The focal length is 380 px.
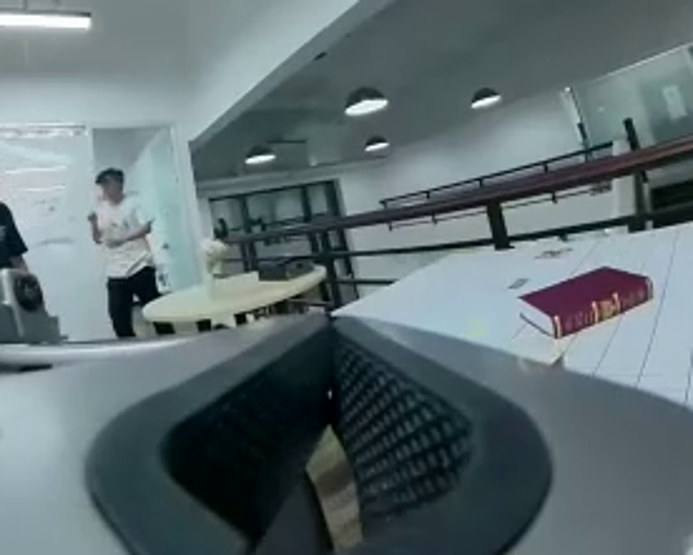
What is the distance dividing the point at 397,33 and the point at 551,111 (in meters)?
2.912

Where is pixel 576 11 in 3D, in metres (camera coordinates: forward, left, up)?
(4.009, -3.418, 3.483)

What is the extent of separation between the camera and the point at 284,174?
597.3 centimetres

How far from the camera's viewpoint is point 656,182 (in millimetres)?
4504

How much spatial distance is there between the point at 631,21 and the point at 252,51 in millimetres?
5046

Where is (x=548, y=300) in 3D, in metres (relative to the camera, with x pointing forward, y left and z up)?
(0.727, -0.391, -0.062)

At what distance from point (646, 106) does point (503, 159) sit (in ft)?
7.986

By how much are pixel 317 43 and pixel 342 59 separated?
2.887 m

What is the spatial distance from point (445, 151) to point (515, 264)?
584.3 cm

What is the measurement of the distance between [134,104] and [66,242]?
5.193ft

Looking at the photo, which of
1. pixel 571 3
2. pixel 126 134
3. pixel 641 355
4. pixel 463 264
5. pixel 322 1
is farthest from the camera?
pixel 571 3

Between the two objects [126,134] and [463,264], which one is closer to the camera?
[463,264]

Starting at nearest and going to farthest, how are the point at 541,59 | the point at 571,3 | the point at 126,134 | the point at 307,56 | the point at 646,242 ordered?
the point at 646,242, the point at 307,56, the point at 126,134, the point at 571,3, the point at 541,59

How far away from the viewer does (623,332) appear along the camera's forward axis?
0.590 m

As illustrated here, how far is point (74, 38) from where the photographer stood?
2.811 metres

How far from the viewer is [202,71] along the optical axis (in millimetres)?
3363

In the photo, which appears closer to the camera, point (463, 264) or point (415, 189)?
point (463, 264)

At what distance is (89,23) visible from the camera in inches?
81.89

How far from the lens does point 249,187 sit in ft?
18.802

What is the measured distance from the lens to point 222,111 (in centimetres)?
315.3

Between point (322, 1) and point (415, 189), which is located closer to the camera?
point (322, 1)

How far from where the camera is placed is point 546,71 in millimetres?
4776

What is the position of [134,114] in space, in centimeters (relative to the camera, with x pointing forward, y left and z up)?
(339.5, 226.9, 157.6)
